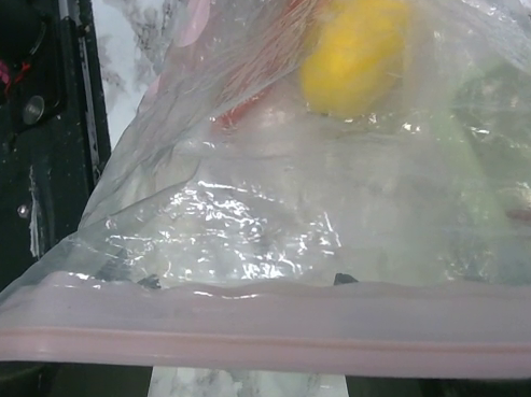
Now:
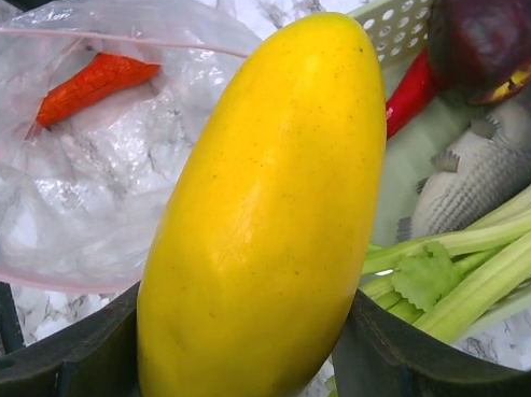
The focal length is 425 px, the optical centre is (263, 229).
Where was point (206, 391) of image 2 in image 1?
out of view
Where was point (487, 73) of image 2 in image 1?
out of view
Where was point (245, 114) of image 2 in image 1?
moved
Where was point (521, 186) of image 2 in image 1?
out of view
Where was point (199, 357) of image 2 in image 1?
out of view
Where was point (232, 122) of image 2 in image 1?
moved
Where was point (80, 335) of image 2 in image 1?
on the gripper
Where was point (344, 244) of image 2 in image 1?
moved
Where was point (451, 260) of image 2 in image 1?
out of view
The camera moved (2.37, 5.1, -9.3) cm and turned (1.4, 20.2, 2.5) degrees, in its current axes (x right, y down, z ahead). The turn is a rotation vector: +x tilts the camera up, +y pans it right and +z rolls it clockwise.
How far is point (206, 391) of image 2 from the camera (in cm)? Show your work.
In image 1: out of view, so can't triangulate
Estimated depth ≈ 9.5 cm
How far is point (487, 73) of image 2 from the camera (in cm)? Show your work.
In image 1: out of view, so can't triangulate
Estimated depth ≈ 25.7 cm
